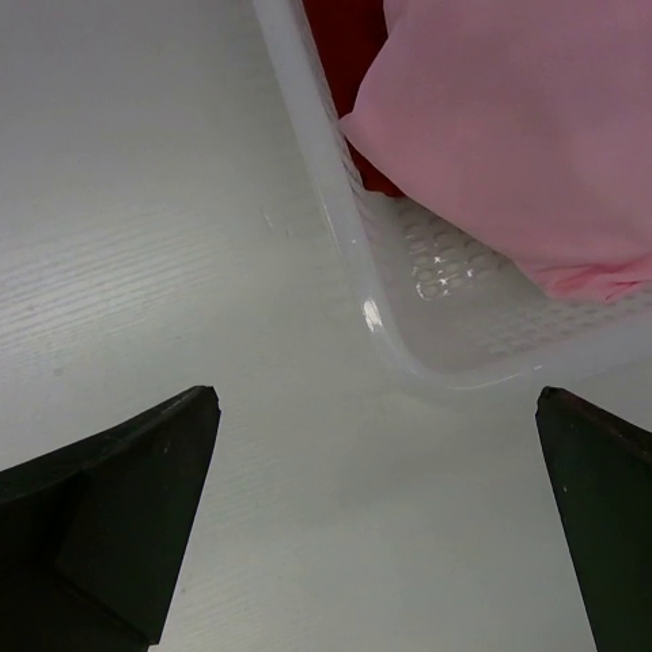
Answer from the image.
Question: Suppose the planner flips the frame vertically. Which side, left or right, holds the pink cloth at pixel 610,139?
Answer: Right

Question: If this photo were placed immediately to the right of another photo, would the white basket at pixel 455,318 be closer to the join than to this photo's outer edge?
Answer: No

